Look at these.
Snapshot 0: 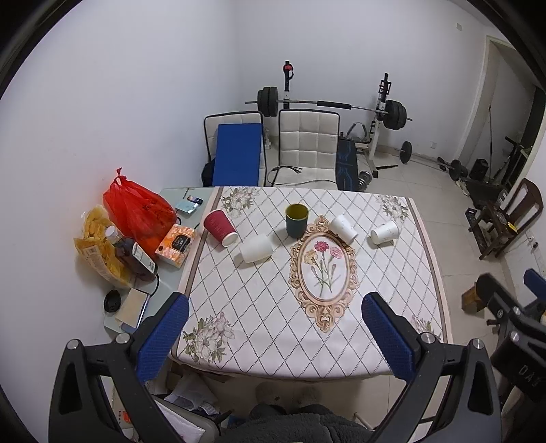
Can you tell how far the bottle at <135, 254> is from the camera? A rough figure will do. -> about 0.5 meters
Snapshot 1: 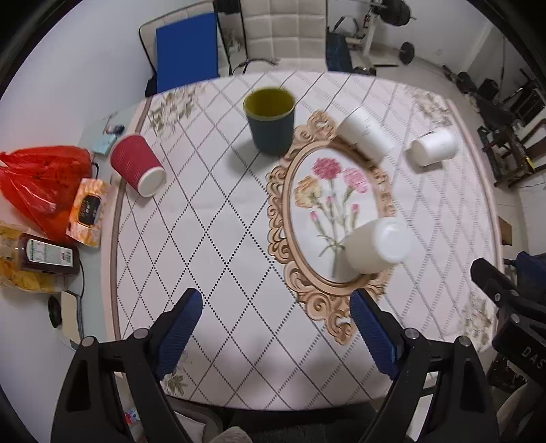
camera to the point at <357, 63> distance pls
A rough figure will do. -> about 1.3 meters
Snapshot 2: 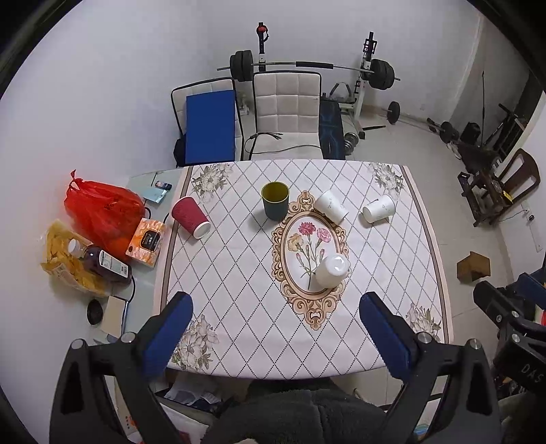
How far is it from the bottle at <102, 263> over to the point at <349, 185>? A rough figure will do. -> about 0.8 meters
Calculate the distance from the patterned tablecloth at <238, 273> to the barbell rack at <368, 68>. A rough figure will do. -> about 2.1 meters
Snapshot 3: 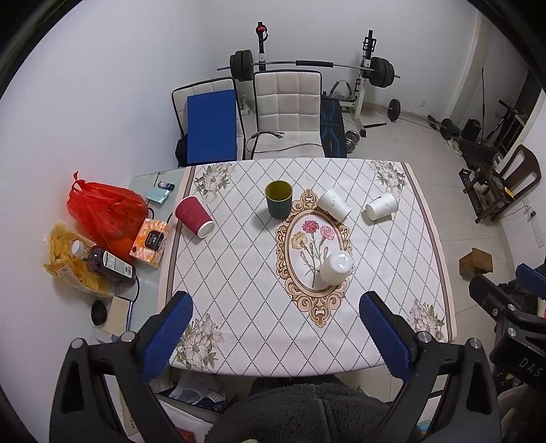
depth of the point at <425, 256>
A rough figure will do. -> about 0.5 meters
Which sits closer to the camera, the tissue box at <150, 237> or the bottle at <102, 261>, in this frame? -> the bottle
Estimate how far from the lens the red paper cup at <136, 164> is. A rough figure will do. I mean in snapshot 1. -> about 0.3 meters
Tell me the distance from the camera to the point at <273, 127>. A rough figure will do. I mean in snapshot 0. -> about 2.3 meters
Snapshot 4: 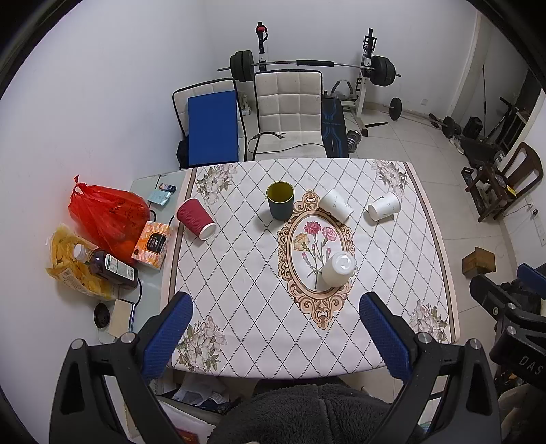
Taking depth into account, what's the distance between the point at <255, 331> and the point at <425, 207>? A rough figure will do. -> about 0.7 meters
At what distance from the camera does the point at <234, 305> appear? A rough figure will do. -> about 0.5 meters
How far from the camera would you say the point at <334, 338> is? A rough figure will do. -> about 0.4 meters
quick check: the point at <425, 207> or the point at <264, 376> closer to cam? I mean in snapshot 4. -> the point at <264, 376>
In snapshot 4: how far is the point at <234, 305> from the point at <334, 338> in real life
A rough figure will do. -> about 0.3 meters
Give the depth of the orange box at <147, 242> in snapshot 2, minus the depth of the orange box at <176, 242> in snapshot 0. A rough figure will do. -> -0.1 meters
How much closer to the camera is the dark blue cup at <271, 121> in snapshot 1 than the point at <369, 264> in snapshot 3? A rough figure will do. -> 0.3 meters
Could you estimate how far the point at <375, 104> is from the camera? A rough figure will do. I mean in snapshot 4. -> about 2.0 meters
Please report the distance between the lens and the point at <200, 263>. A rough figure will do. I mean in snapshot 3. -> about 0.6 meters
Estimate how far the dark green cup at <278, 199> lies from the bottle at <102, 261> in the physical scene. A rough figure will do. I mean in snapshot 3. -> about 0.5 meters
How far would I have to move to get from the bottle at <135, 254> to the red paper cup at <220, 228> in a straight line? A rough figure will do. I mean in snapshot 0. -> about 0.3 meters
